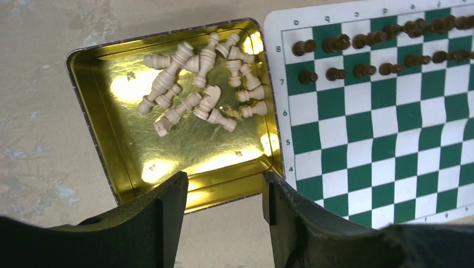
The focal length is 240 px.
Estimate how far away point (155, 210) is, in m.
0.089
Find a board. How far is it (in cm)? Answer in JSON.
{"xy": [375, 129], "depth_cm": 31.5}
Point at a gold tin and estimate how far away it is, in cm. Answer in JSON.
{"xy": [224, 158], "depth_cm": 28.7}
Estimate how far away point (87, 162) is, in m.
0.265
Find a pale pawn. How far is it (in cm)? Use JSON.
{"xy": [216, 118], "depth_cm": 25.9}
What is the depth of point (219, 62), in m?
0.259
